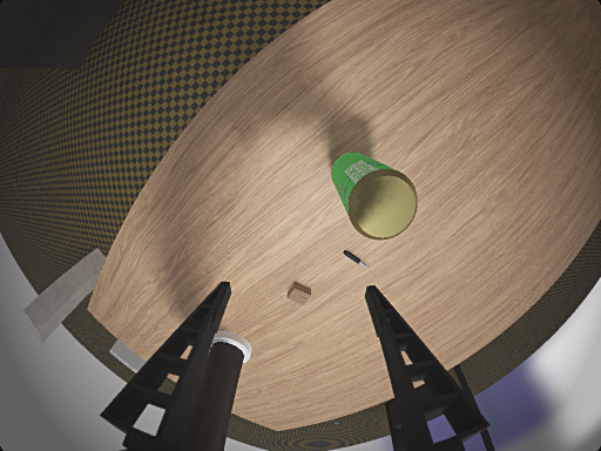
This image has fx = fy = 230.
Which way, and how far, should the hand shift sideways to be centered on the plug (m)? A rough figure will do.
right by 0.08 m
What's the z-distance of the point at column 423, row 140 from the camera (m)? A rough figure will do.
0.25 m
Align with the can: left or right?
right
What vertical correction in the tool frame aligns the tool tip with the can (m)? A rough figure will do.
up by 0.04 m
